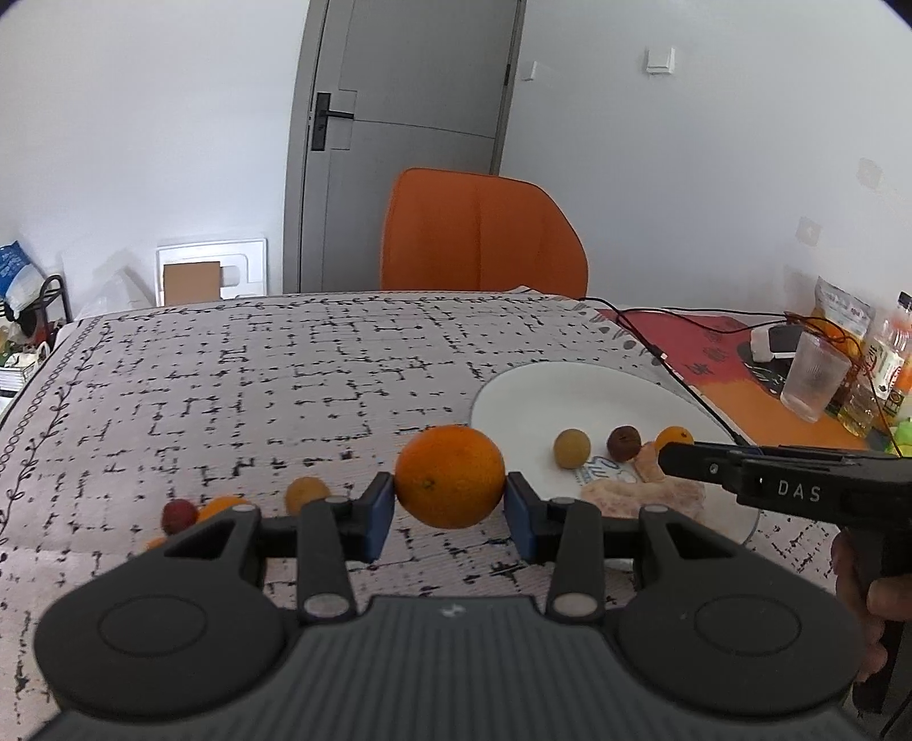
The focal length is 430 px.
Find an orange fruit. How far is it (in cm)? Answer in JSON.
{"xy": [450, 476], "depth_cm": 13.5}
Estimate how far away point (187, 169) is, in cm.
121.0
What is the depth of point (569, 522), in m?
0.09
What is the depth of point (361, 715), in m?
0.04
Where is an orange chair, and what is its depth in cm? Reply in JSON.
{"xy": [482, 230], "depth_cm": 83.3}
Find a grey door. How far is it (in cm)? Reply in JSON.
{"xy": [398, 114], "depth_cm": 141.3}
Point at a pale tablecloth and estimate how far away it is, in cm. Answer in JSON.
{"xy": [256, 388], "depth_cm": 30.5}
